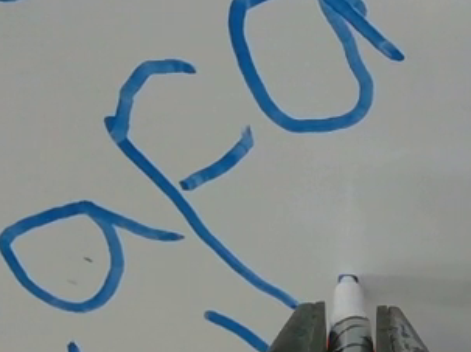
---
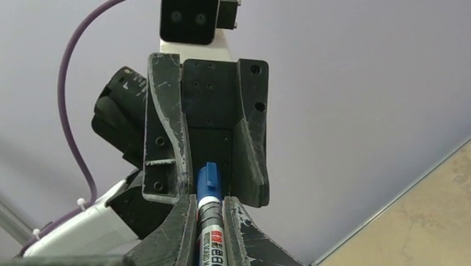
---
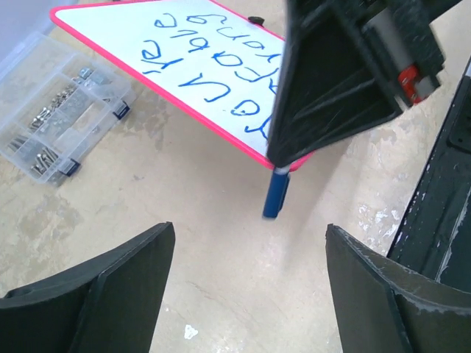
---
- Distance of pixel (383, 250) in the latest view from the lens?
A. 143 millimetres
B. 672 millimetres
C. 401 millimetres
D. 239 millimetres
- C
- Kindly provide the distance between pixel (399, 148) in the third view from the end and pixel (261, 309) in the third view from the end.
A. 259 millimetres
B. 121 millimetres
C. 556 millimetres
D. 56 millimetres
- D
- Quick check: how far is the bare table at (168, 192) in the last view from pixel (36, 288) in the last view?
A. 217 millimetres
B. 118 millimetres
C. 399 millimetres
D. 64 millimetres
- C
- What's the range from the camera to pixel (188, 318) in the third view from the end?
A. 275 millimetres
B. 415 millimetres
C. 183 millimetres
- C
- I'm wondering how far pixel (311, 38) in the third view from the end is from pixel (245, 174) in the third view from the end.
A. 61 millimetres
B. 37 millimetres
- B
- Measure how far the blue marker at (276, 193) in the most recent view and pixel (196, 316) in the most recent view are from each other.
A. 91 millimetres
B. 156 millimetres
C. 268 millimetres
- C
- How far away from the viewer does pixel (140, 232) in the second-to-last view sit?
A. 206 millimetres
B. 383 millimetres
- B
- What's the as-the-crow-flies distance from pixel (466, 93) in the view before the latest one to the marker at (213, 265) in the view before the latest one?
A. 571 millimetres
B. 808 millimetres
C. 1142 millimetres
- B
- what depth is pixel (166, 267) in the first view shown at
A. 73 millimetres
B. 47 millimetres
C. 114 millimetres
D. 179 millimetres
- D
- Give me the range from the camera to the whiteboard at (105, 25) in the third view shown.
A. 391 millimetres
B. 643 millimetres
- A
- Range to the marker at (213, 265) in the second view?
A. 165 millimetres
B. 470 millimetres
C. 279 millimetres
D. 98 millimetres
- D
